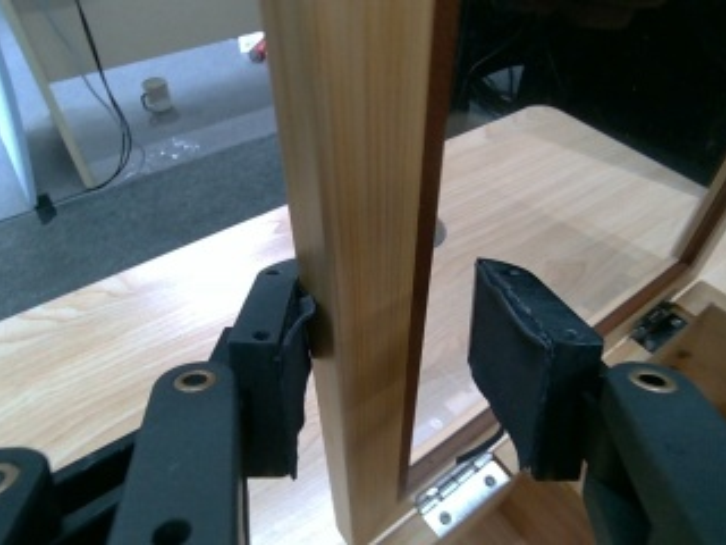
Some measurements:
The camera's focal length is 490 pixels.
### checking depth order, the spot at pixel (686,321) or the spot at pixel (180,219) nearer the camera? Reply in plain English.
The spot at pixel (686,321) is nearer the lens.

### checking depth order, the spot at pixel (134,321) or the spot at pixel (259,151) nearer the camera? Reply in plain English.
The spot at pixel (134,321) is nearer the lens.

### checking depth order, the spot at pixel (257,244) or the spot at pixel (89,185) nearer the camera? Reply in plain English.
The spot at pixel (257,244) is nearer the lens.

### What's the depth of the spot at pixel (203,291) in this frame? Reply in plain English.
It's roughly 0.352 metres from the lens.

### Calculate the distance from the spot at pixel (180,219) to the spot at pixel (134,321). Reply in plain English.
Looks like 1.136 metres.

